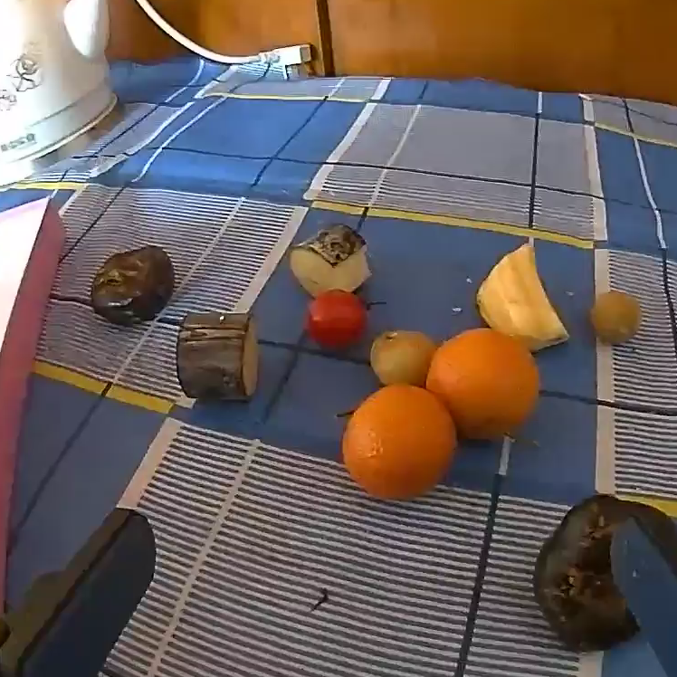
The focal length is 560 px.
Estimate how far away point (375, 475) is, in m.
0.17
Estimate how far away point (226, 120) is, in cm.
40.6
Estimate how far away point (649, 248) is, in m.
0.28
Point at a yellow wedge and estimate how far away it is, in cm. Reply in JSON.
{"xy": [521, 300], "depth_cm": 23.2}
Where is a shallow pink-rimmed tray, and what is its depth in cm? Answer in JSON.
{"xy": [33, 259], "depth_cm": 25.3}
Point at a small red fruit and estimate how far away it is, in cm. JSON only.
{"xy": [336, 319], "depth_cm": 23.2}
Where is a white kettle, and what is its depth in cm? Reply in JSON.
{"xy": [28, 78], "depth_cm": 33.9}
